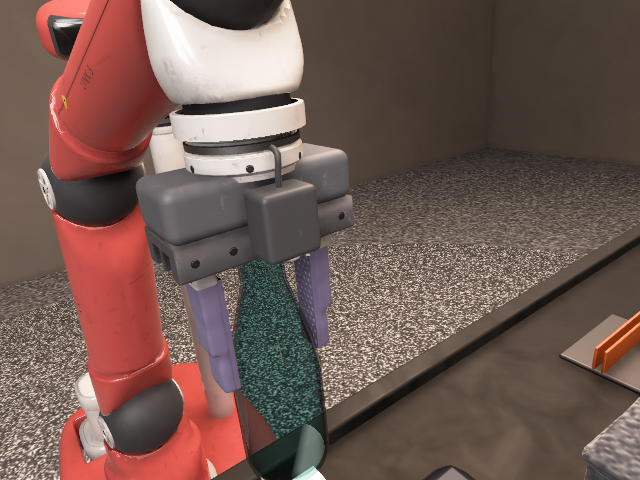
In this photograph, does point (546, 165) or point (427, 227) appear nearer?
point (427, 227)

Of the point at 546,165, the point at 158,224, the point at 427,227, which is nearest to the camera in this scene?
the point at 158,224

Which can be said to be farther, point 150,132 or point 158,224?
point 150,132

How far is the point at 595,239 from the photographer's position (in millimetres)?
2546

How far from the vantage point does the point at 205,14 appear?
203mm

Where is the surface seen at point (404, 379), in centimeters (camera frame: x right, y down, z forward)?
(8.5, 14.0, 46.2)

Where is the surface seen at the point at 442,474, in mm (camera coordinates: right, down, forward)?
(87, 167, 326)

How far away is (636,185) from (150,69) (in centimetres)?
391.2

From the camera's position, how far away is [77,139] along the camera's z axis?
37.9 centimetres

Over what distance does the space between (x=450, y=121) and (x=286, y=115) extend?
4557 millimetres

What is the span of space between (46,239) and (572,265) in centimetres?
280.2

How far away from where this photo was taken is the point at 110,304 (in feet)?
1.738

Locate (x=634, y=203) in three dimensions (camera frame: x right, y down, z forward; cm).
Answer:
(205.9, -23.9, 300.6)

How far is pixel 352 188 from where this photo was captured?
3864 millimetres

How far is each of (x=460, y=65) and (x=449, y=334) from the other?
3312 mm

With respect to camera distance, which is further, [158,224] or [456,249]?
[456,249]

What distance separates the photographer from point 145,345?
1.936 feet

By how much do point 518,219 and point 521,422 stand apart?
107.60 inches

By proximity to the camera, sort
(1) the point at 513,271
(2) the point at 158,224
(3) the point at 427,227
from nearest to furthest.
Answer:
(2) the point at 158,224, (1) the point at 513,271, (3) the point at 427,227

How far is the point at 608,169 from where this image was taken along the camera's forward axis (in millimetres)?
3764

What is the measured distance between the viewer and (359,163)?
3917 mm

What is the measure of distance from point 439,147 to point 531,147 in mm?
915

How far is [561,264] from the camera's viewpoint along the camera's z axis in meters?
2.307
